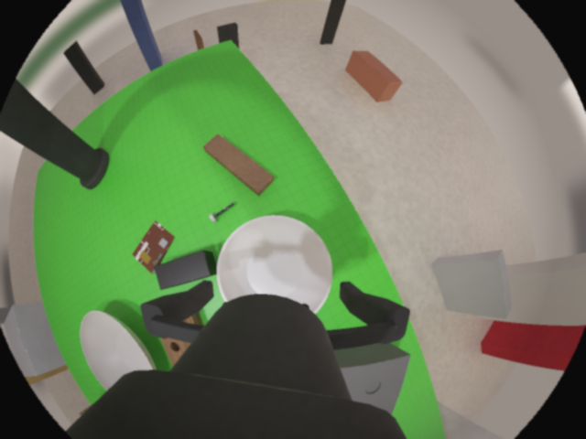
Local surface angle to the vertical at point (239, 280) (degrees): 43
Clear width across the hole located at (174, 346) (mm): 15
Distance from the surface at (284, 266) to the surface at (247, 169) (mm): 144
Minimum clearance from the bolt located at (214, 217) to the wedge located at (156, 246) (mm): 64
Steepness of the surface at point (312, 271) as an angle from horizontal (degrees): 50
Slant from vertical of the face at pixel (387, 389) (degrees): 90
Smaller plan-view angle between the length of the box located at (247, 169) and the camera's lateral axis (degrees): 39
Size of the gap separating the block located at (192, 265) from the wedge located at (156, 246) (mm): 13
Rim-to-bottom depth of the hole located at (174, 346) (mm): 16
